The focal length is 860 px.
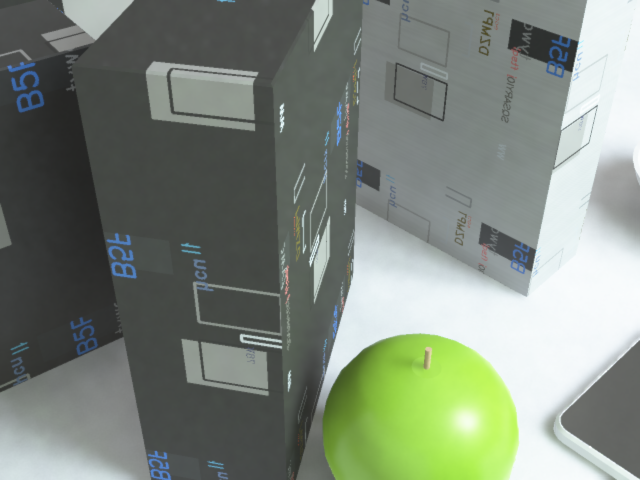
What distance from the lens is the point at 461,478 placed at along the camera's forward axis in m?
0.327

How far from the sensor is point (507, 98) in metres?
0.433

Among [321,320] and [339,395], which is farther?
[321,320]

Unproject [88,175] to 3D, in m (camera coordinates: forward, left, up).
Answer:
(0.395, 0.106, 0.030)

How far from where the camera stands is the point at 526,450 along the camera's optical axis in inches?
15.90

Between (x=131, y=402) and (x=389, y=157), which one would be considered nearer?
(x=131, y=402)

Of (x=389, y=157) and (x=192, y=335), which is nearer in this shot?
(x=192, y=335)

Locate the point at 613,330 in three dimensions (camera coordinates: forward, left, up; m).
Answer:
(0.467, -0.159, -0.049)

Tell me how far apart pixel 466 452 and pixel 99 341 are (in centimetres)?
21.4

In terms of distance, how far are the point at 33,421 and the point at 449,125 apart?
0.263 meters

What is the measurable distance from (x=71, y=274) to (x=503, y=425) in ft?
0.709

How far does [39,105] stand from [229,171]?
0.133 m

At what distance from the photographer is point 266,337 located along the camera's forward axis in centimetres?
31.3

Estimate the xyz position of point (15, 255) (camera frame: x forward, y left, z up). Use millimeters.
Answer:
(394, 139, -7)

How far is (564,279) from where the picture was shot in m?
0.500

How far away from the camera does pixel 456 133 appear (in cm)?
46.8

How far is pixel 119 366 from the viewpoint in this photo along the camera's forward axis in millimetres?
445

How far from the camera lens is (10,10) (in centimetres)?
39.0

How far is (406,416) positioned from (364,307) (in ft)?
0.509

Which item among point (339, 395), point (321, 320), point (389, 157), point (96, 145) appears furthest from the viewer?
point (389, 157)

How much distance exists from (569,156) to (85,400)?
0.897ft

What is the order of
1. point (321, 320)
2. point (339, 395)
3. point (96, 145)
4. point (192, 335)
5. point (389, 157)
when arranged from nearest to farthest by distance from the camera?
1. point (96, 145)
2. point (192, 335)
3. point (339, 395)
4. point (321, 320)
5. point (389, 157)

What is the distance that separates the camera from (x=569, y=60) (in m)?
0.398
